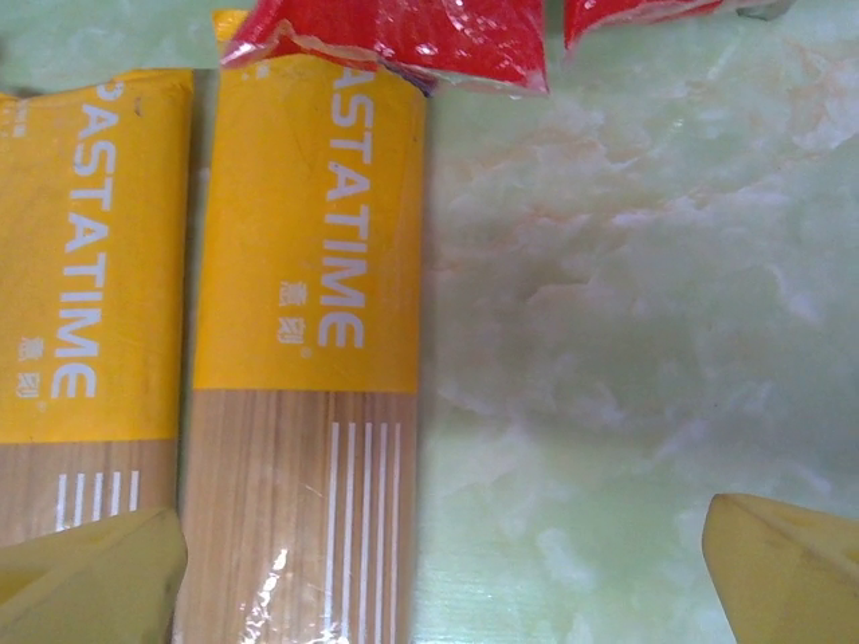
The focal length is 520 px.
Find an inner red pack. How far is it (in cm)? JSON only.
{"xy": [461, 40], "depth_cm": 13.6}
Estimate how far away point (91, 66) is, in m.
0.235
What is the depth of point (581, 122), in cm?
22.1
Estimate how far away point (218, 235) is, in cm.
19.7
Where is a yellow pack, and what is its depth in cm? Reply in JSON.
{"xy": [94, 157], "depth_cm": 19.8}
